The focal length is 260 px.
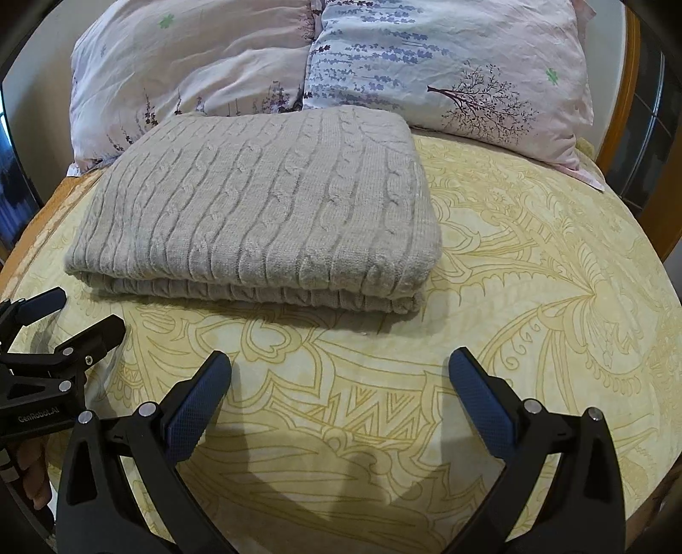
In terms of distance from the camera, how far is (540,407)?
5.8cm

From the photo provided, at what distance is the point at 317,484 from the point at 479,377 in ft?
0.240

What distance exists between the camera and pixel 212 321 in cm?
12.0

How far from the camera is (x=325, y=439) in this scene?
8.9 centimetres

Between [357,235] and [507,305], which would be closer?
[357,235]

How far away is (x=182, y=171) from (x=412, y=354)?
15.8cm

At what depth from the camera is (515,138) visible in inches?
9.49

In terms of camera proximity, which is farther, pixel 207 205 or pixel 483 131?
pixel 483 131

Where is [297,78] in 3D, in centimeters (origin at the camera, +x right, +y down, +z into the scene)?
(-5.7, -26.1, 27.1)

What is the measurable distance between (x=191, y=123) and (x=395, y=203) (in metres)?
0.195

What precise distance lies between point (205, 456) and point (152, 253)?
0.097 meters

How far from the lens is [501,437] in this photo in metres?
0.059

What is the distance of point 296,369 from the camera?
106mm

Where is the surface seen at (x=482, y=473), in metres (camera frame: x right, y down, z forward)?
(0.059, 0.082, 0.074)

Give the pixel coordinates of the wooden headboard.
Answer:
(631,64)

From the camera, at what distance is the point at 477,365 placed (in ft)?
0.288

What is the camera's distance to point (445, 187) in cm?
19.4
